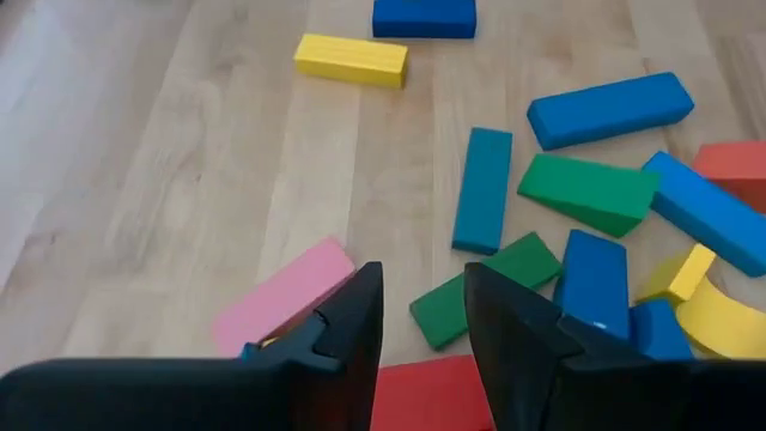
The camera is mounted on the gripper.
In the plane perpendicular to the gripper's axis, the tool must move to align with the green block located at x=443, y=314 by 17 mm to the right and 49 mm down.
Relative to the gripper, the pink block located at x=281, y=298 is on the left.
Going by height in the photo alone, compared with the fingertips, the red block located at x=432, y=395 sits lower.
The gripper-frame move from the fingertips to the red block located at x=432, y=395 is 10 mm to the right, 71 mm down and 32 mm forward.
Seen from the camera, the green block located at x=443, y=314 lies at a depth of 183 mm.
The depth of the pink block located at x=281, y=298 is 188 mm.
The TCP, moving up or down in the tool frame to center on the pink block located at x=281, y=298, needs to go 45 mm down.
